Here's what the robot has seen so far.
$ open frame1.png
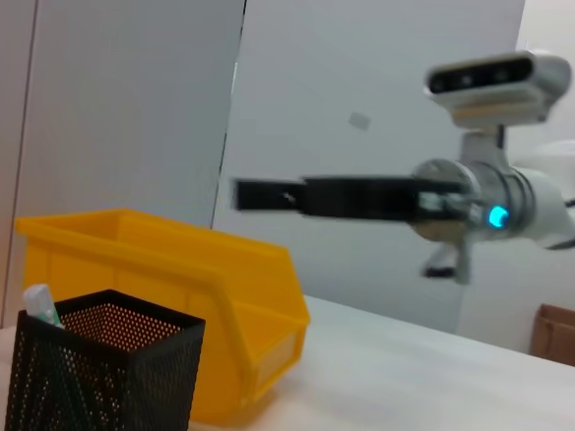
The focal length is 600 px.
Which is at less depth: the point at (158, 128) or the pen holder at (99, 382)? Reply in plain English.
For the point at (158, 128) versus the pen holder at (99, 382), closer to the camera is the pen holder at (99, 382).
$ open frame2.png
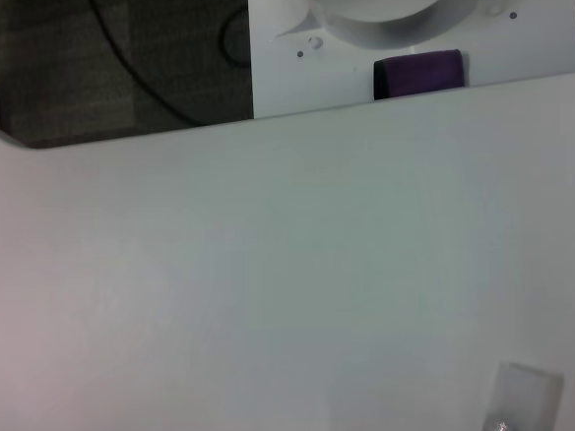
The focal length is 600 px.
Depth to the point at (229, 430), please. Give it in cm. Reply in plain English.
The distance from the camera to the point at (229, 430) is 24.9 cm.
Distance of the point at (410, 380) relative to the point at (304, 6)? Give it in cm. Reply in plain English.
The Euclidean distance from the point at (304, 6) to the point at (410, 380) measures 71.0 cm.
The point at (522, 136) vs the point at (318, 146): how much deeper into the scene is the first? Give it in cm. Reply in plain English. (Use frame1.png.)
Behind the point at (318, 146), at a greater camera distance, sits the point at (522, 136), by 162.2 cm.
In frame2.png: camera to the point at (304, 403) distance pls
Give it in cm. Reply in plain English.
The image puts the point at (304, 403) at a depth of 24.2 cm.
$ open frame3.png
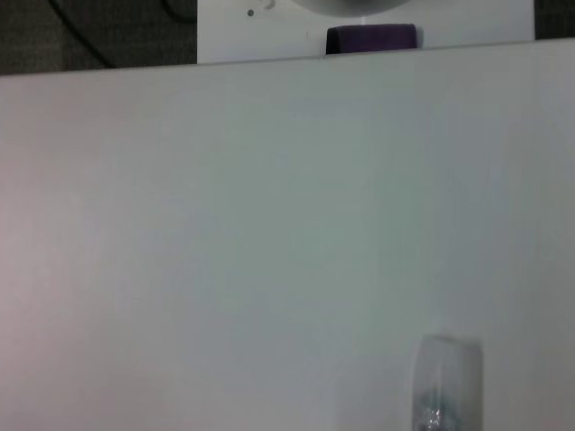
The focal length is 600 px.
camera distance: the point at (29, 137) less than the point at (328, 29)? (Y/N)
Y
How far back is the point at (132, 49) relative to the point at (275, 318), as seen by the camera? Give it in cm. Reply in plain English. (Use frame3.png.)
With the point at (275, 318) set to zero depth, the point at (132, 49) sits at 93.3 cm.
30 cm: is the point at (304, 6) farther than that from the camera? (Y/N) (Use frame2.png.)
Y
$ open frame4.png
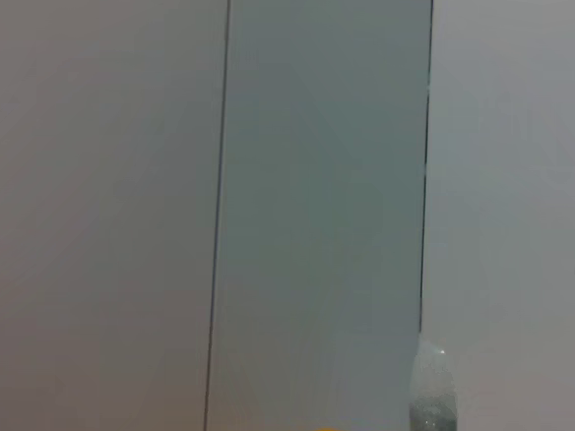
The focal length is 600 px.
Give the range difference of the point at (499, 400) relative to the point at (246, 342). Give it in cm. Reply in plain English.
From the viewpoint, the point at (499, 400) is farther than the point at (246, 342) by approximately 27.1 cm.
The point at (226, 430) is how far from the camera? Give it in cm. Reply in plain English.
The camera sees the point at (226, 430) at a depth of 48.5 cm.
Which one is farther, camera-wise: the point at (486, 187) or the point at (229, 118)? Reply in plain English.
Out of the point at (486, 187) and the point at (229, 118), the one further from the camera is the point at (486, 187).
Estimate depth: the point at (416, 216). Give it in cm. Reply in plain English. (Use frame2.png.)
The range from the camera to the point at (416, 216) is 23.7 cm.
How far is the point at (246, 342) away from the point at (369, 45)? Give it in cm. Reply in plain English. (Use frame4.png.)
The segment joining the point at (246, 342) and the point at (369, 45) has a length of 36.7 cm.
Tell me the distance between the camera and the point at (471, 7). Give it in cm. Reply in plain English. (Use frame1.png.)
The depth of the point at (471, 7) is 87.7 cm.
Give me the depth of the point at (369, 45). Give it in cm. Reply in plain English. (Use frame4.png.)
The z-distance from the camera to the point at (369, 45) is 67.6 cm.
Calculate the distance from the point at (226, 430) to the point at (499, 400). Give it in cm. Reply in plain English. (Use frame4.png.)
distance from the point at (226, 430) to the point at (499, 400) is roughly 43.6 cm
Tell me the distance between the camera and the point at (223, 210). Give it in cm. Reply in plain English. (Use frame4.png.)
The camera's distance to the point at (223, 210) comes out to 47.9 cm.
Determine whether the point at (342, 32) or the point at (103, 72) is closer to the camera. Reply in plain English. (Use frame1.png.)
From the camera's viewpoint, the closer of the point at (342, 32) and the point at (103, 72) is the point at (103, 72).
